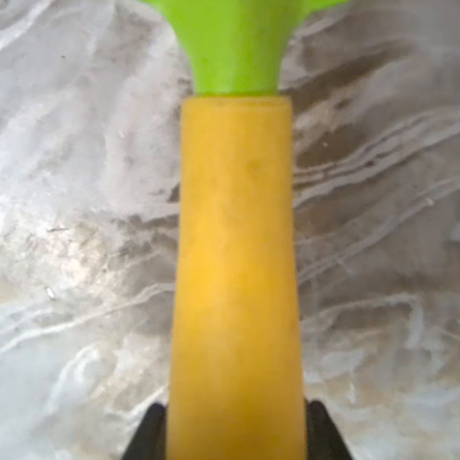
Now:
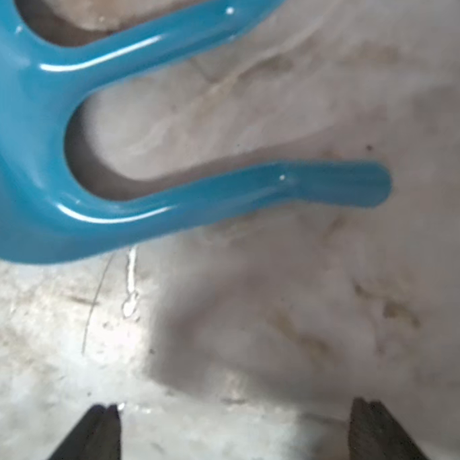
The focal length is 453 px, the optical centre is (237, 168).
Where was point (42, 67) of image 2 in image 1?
out of view
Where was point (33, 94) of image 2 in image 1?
out of view
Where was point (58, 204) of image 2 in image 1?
out of view
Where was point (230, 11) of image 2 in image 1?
out of view
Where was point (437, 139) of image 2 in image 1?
out of view
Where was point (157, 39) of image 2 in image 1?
out of view
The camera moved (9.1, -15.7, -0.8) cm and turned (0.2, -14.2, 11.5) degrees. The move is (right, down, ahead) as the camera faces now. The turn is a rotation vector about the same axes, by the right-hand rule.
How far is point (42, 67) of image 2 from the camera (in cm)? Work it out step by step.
In image 1: out of view, so can't triangulate
Depth by eye ≈ 9.4 cm
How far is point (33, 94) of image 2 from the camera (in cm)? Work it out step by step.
In image 1: out of view, so can't triangulate
Depth by eye ≈ 9.5 cm
